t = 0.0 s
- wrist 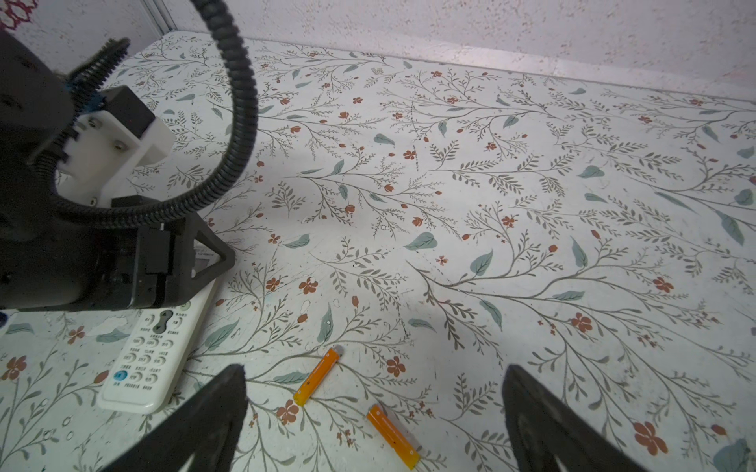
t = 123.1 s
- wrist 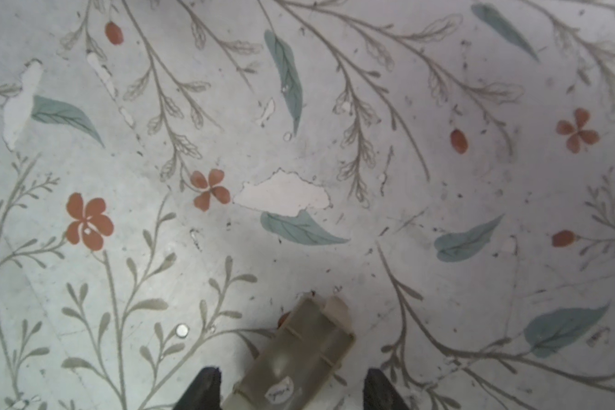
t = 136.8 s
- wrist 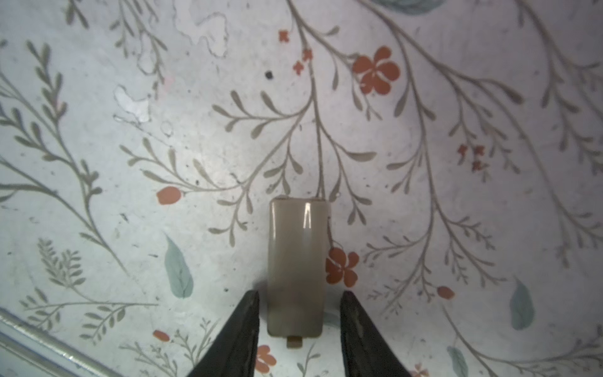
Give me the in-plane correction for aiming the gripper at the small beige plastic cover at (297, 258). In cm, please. 0.0 cm right, then 2.5 cm up
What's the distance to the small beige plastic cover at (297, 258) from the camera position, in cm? 8.4 cm
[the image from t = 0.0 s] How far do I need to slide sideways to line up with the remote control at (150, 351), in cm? 17.7 cm left
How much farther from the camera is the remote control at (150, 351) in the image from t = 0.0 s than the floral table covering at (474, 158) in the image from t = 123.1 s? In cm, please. 10.0 cm
